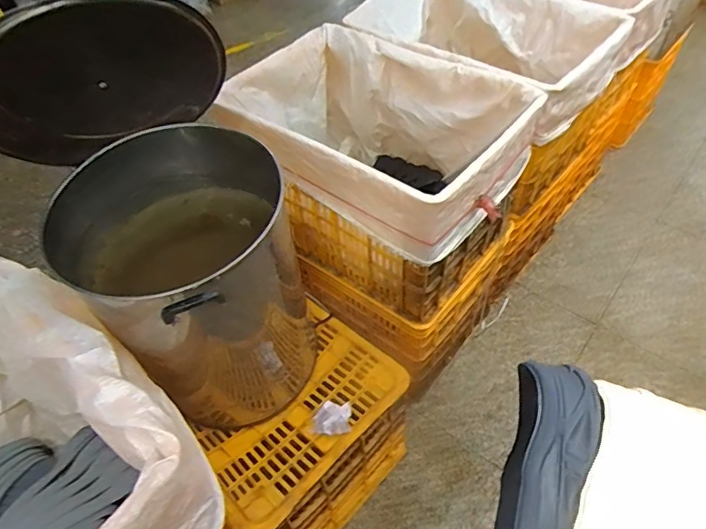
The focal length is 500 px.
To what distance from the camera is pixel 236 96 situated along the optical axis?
1246 mm

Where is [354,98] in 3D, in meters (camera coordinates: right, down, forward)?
(0.003, -0.474, 1.437)

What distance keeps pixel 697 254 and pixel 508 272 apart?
774mm

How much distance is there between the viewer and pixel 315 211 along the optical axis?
1.256 metres

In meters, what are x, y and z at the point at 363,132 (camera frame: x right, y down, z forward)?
(0.031, -0.386, 1.468)

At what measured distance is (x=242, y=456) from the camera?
1.078m

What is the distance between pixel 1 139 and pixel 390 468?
1166mm

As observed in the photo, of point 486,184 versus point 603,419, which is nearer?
point 603,419

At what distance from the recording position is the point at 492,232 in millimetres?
1309

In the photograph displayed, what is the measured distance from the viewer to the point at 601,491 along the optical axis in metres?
0.249

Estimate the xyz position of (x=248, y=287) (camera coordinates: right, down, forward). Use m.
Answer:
(-0.168, 0.037, 0.812)

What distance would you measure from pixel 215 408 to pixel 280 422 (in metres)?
0.149

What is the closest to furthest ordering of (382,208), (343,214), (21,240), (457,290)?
(382,208), (343,214), (457,290), (21,240)

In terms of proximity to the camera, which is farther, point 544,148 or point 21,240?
point 21,240

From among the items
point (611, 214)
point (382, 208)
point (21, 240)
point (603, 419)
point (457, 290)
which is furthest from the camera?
point (21, 240)

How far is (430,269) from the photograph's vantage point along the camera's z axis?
1086mm

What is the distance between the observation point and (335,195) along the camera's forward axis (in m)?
1.101

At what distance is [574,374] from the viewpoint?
11.66 inches

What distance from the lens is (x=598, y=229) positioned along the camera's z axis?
1.985 metres

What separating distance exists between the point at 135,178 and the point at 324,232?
465 millimetres

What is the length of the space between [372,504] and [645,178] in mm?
1800

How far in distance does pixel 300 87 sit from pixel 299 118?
3.58 inches

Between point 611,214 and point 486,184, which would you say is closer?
point 486,184
